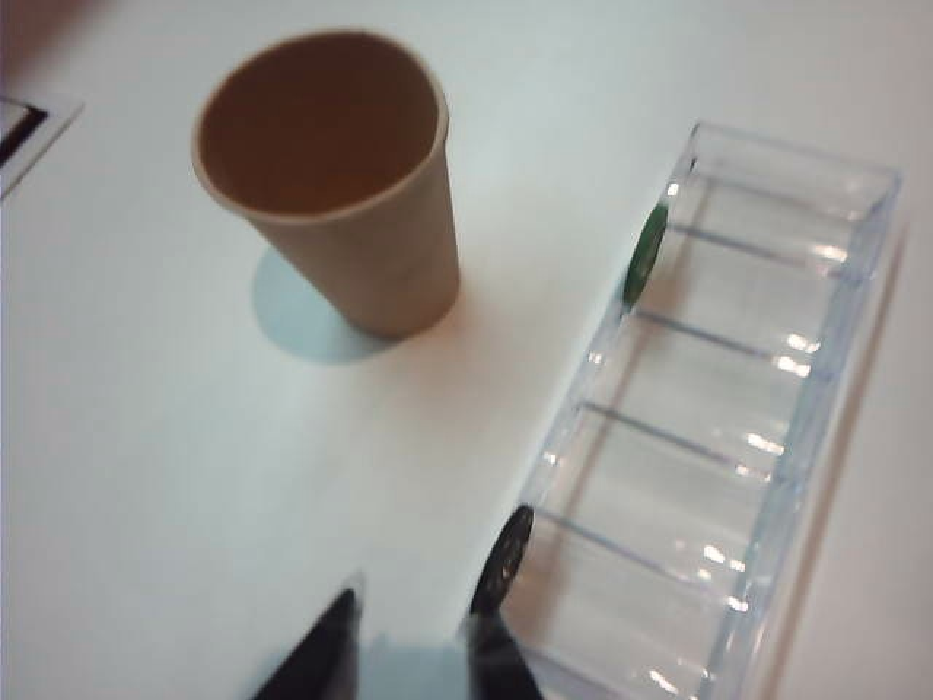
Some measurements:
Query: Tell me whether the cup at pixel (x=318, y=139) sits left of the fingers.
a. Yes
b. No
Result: a. Yes
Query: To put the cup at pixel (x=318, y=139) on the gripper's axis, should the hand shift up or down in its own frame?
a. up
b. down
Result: a. up
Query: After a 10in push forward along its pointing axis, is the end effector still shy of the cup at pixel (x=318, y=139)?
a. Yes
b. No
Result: b. No
